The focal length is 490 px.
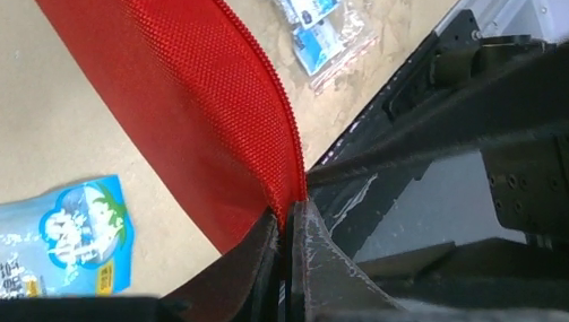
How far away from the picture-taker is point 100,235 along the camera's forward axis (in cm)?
36.4

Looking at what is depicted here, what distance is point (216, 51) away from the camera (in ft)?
0.445

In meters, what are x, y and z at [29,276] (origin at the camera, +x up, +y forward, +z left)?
(-0.075, 0.337, 0.167)

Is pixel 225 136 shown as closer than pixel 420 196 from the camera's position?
Yes

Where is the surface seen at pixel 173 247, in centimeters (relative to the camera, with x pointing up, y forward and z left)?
(-7.2, 41.6, 9.1)

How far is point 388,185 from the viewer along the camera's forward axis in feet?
1.820

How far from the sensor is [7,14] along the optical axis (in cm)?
32.2

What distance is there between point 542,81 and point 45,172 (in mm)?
328

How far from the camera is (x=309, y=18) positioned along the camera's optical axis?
44.4 cm

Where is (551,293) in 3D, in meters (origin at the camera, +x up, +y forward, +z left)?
(-0.035, 0.127, -0.071)

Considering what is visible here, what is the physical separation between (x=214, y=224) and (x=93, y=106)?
22.8 cm

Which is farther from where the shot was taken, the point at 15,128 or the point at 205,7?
the point at 15,128

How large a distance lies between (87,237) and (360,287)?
31.4 centimetres

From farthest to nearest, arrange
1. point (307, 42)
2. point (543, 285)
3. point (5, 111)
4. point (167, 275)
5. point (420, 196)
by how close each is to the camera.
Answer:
point (420, 196) → point (307, 42) → point (167, 275) → point (5, 111) → point (543, 285)

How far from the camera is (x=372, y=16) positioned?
1.703 ft

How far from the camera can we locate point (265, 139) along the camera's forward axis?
0.136 metres

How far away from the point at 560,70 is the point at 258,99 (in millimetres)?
79

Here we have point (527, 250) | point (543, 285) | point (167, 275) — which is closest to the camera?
point (543, 285)

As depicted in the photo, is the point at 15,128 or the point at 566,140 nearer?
the point at 566,140

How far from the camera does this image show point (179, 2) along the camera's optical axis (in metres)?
0.136

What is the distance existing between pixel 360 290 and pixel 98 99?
0.324 m

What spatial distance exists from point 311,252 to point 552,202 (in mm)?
95

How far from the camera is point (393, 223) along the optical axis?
1.861 feet
